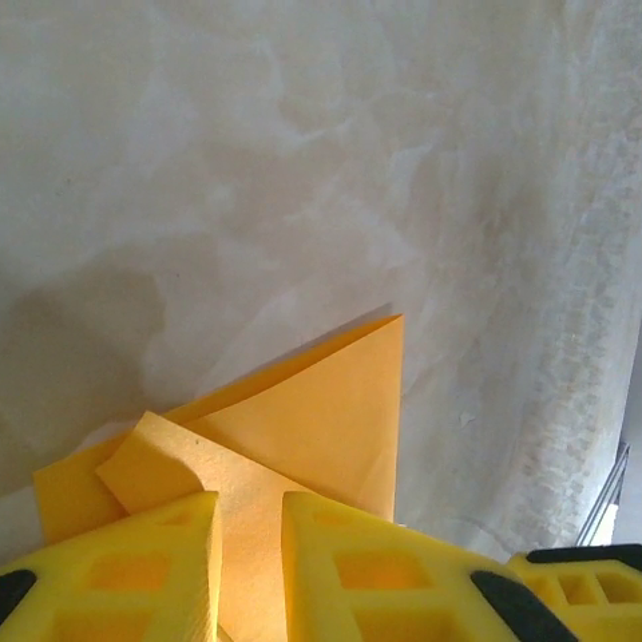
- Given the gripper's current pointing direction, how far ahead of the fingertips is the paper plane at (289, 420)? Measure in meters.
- 0.020 meters.
